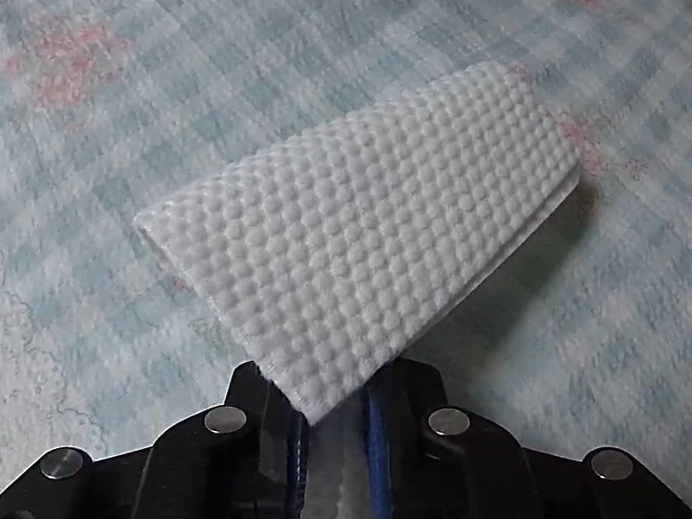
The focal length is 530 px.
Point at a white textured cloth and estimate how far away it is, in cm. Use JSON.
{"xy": [329, 246], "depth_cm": 10.1}
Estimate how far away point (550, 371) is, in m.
0.120
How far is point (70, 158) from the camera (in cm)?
15.0
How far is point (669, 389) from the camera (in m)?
0.115
